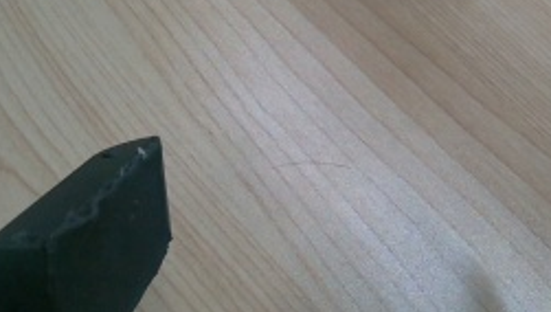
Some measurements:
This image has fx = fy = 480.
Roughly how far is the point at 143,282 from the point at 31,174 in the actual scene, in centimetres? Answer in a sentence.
The 3D distance between the point at 143,282 and the point at 31,174 comes to 8.5 cm.
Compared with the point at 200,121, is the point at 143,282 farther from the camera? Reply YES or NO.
NO.
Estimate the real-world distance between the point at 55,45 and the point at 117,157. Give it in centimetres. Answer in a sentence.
A straight line from the point at 55,45 to the point at 117,157 would be 11.2 cm long.
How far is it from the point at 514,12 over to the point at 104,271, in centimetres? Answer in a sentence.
Measured in 3D, the distance from the point at 514,12 to the point at 104,271 is 16.2 cm.
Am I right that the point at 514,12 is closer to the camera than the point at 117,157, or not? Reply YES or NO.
NO.
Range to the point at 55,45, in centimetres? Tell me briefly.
The point at 55,45 is at a depth of 17.7 cm.
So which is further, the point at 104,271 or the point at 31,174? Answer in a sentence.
Between the point at 104,271 and the point at 31,174, the more distant from the lens is the point at 31,174.
